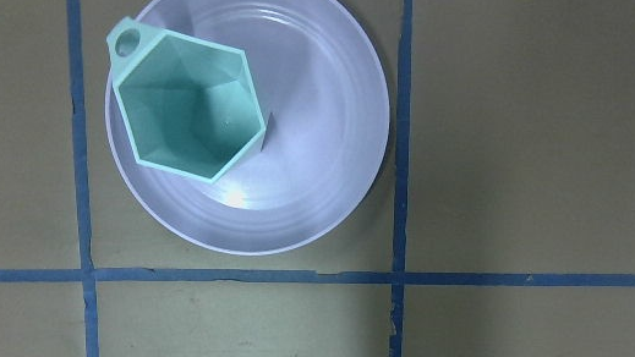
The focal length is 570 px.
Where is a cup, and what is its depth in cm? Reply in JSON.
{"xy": [185, 108], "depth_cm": 40.7}
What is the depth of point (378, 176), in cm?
43.1
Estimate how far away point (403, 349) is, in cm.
45.4
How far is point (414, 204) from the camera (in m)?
0.436
